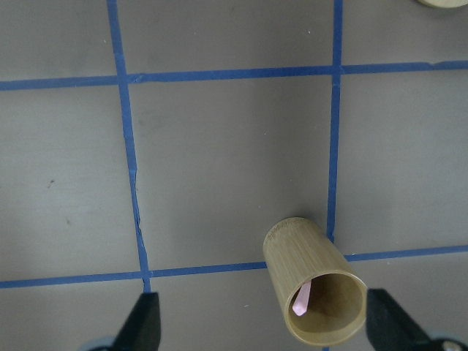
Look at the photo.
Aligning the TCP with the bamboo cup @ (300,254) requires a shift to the right.
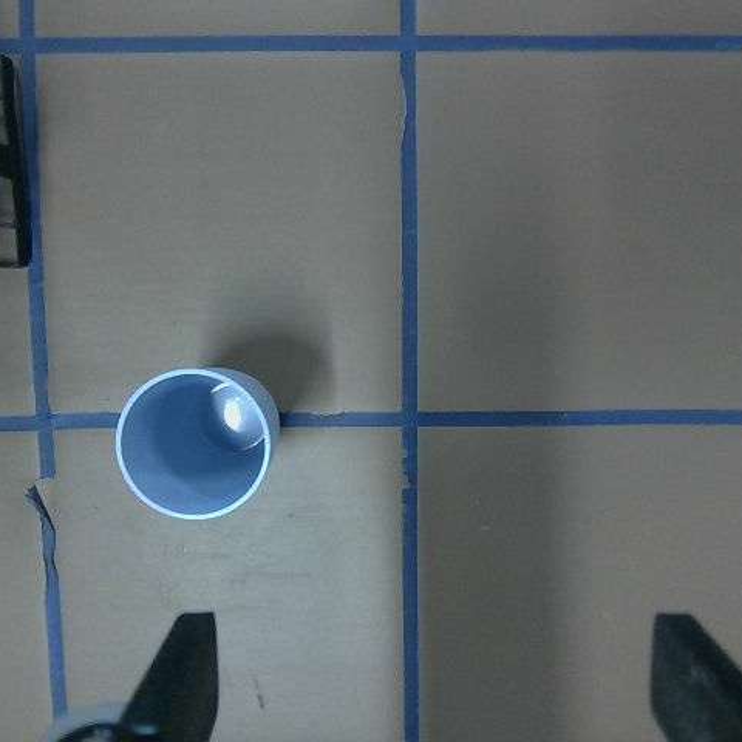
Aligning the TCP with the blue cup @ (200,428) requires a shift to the left.
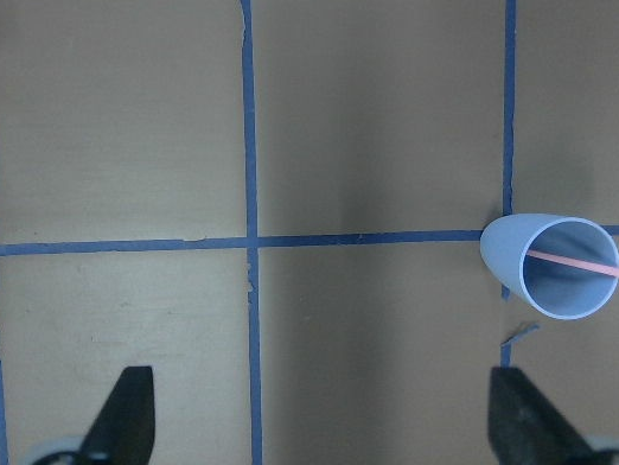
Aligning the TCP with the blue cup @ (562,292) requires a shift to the right.
